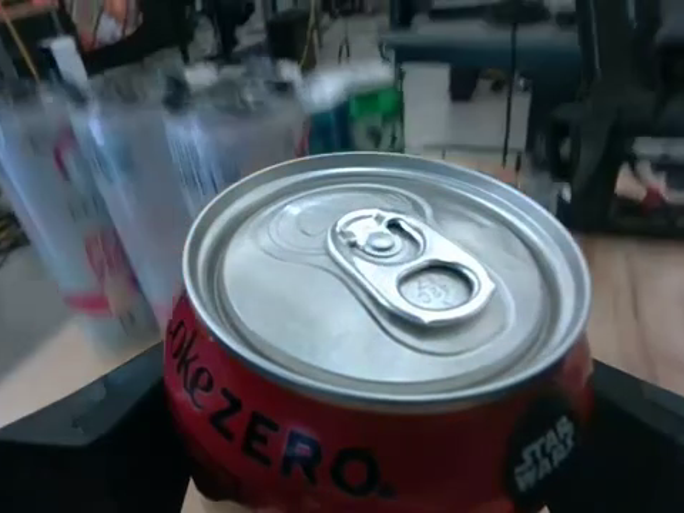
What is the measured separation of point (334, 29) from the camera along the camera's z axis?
5056mm

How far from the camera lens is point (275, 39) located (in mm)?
4288

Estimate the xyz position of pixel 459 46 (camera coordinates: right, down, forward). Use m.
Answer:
(0.233, -0.420, 0.938)

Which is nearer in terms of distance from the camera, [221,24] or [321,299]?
[321,299]

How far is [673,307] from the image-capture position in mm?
482

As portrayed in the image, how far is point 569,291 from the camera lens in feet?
0.219

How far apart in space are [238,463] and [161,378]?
0.84 inches

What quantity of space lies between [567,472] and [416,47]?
1.051m

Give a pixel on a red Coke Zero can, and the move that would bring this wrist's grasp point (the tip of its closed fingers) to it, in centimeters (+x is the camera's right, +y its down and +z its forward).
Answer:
(388,278), offset (0.3, -1.7, -4.6)

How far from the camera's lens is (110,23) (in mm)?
4620

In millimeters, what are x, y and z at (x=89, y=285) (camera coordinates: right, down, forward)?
(-146, 17, 256)

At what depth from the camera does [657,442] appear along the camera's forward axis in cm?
6.3

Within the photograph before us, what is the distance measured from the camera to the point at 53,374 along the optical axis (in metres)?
0.273

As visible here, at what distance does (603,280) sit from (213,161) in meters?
0.493

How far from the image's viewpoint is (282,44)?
4301 mm

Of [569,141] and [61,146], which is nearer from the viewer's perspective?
[61,146]

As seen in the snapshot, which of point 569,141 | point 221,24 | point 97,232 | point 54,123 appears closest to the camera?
point 54,123

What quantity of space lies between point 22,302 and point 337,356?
2419 mm
